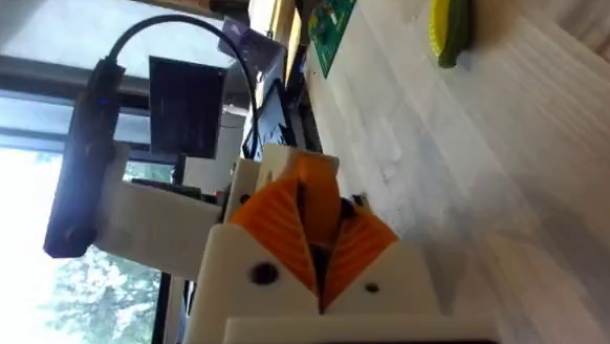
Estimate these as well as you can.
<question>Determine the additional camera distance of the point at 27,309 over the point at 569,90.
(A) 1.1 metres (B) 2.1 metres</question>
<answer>B</answer>
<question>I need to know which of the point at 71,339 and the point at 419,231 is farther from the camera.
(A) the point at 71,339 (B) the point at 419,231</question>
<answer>A</answer>
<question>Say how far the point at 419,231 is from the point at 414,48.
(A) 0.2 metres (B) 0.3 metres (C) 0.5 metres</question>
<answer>A</answer>
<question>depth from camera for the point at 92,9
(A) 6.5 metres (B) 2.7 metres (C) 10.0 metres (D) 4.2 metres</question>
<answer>B</answer>
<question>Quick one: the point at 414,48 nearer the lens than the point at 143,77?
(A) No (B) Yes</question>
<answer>B</answer>
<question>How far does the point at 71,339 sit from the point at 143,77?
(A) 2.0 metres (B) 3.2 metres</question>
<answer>A</answer>
